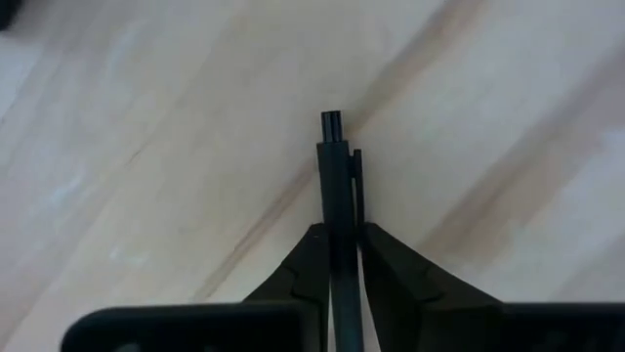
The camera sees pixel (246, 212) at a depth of 0.094 m.
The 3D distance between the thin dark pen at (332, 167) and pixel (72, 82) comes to 0.083 m.
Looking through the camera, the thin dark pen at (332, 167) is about 0.084 m away.
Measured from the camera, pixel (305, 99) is 0.084 m away.
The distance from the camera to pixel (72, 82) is 0.095 m.
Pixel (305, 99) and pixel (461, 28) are 0.041 m apart.
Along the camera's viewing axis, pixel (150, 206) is 0.099 m out.
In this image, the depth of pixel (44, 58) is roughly 0.095 m.
